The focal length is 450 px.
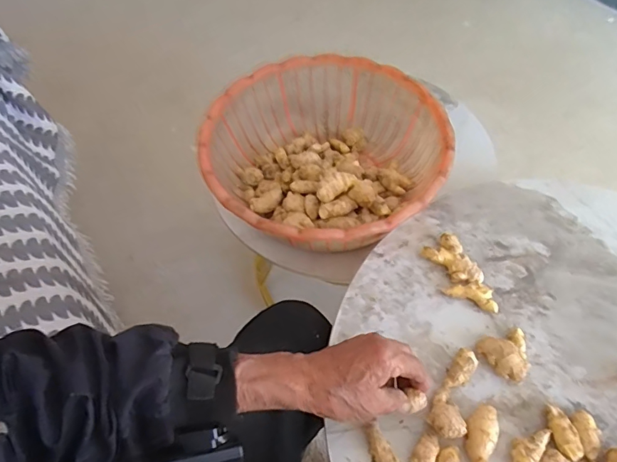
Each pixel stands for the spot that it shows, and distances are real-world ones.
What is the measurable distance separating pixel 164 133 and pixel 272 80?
0.970 m

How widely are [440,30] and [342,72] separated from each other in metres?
1.053

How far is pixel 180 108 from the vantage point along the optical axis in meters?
1.569

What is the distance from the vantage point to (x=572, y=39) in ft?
5.080

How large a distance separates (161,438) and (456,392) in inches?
11.61

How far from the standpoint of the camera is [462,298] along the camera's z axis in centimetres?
52.3

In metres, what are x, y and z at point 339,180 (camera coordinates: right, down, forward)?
(0.044, -0.072, 0.633)

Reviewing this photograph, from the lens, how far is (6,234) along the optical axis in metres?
0.685

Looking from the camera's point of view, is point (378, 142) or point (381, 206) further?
point (378, 142)

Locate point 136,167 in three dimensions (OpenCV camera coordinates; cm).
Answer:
(-59.9, -22.3, 161.6)

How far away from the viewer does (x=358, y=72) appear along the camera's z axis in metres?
0.733

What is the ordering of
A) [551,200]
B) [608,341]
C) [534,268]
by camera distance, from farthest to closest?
[551,200]
[534,268]
[608,341]

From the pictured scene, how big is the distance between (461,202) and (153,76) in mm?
1220

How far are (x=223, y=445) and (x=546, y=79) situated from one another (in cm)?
150.7

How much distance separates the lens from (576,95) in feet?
4.450

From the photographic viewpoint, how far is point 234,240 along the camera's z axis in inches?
46.08

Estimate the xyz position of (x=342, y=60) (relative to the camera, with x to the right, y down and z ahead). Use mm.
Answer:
(58, -286, 751)

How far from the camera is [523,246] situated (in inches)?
22.26

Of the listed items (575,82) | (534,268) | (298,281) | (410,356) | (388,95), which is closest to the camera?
(410,356)

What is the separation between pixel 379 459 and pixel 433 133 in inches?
17.93

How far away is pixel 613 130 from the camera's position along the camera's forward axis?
49.45 inches

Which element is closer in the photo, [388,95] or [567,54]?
[388,95]

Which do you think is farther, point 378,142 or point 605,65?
point 605,65
